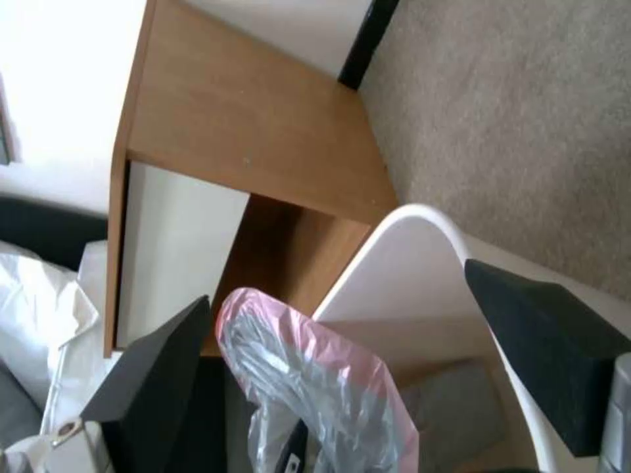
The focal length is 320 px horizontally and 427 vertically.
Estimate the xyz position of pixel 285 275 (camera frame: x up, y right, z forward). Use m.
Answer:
(-0.071, -0.076, 0.815)

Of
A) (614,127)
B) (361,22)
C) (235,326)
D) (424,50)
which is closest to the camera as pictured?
(235,326)

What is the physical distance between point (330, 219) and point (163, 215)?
1.082 feet

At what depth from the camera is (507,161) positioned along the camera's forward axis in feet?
1.378

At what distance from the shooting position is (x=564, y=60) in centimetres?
37.3

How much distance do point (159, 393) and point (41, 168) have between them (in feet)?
2.810

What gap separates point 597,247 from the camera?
1.082 ft

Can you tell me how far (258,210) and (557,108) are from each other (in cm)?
67.4

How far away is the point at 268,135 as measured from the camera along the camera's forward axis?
0.495m

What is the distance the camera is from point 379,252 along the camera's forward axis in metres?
0.213

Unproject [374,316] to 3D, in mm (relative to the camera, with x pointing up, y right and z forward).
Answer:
(-50, 50, 274)

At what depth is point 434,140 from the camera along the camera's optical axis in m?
0.530

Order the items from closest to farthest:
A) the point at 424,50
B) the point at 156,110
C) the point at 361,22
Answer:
the point at 156,110 → the point at 424,50 → the point at 361,22

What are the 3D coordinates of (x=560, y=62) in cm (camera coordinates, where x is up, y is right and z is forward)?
(15.8, 29.3, 37.6)

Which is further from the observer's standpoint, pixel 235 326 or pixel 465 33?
pixel 465 33

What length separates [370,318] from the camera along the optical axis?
0.907 ft

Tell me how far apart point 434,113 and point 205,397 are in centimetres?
62.8

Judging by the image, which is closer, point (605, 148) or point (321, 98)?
point (605, 148)

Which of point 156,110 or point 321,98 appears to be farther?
point 321,98

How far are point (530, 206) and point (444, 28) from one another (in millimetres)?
279

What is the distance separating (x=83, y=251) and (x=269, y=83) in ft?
1.927

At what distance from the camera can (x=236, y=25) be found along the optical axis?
0.609 meters

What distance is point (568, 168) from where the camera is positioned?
36.0cm
